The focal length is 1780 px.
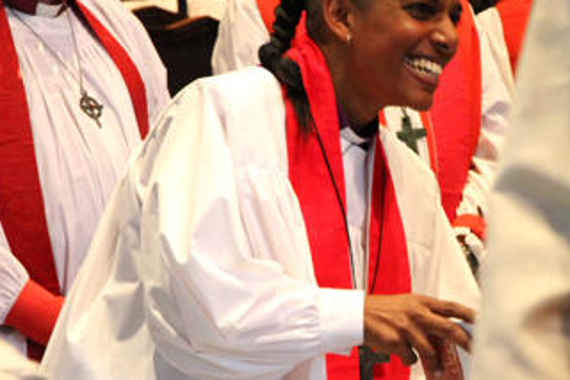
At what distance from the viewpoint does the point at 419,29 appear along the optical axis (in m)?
3.73

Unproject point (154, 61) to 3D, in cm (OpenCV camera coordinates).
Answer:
(-36, -35, 495)

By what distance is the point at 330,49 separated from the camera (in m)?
3.79

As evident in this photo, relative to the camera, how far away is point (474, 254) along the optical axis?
443 centimetres

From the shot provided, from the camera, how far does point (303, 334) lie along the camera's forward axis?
3253 mm

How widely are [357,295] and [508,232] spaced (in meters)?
1.61

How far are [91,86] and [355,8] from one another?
1223mm

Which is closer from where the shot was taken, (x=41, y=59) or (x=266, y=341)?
(x=266, y=341)

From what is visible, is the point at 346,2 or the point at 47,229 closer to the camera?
the point at 346,2

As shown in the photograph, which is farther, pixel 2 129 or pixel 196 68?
pixel 196 68

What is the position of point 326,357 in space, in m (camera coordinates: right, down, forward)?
(0.09, 0.34, 3.65)

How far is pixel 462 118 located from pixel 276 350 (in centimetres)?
184

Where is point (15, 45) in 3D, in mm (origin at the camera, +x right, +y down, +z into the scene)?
(-696, -373, 4699)

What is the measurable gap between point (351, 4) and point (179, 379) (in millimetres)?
891

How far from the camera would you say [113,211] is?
360 centimetres

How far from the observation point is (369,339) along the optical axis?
3.25 meters

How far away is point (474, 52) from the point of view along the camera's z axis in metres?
5.07

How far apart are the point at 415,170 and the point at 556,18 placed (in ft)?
7.05

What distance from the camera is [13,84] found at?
459cm

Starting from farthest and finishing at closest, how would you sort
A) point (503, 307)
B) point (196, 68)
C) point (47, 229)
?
point (196, 68), point (47, 229), point (503, 307)

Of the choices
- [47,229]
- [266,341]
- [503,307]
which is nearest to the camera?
[503,307]

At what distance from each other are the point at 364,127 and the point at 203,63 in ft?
11.5

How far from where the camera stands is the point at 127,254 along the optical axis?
3.53m
